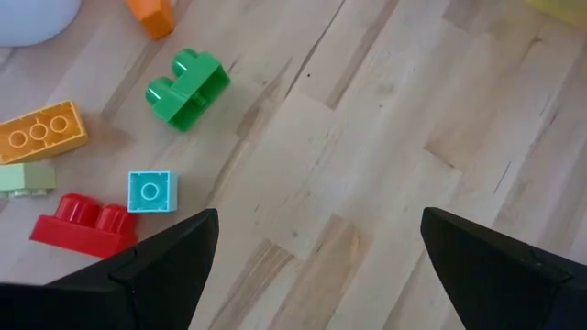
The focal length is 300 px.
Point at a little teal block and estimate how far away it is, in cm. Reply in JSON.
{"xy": [149, 192], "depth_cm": 23.4}
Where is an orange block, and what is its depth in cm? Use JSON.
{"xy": [40, 131], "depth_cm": 23.6}
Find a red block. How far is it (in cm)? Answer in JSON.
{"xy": [83, 225], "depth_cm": 22.0}
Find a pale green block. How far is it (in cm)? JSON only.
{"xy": [26, 177], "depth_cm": 22.0}
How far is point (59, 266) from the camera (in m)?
0.245
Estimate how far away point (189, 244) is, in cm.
8.3
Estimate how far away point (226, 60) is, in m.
0.267
